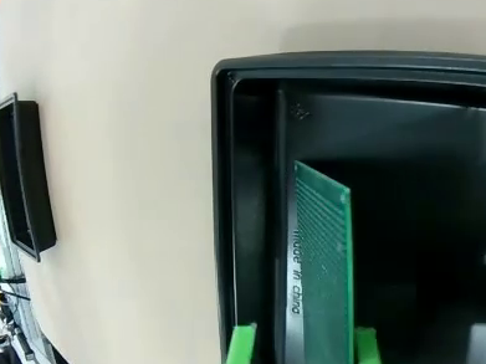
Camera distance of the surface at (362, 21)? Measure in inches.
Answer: 6 inches
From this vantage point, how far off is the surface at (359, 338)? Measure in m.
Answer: 0.14 meters
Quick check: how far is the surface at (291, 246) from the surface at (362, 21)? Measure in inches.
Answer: 4 inches
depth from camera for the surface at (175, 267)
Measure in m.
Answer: 0.29 meters
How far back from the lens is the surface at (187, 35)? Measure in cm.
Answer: 24 centimeters
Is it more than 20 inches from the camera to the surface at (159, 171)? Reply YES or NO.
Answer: NO
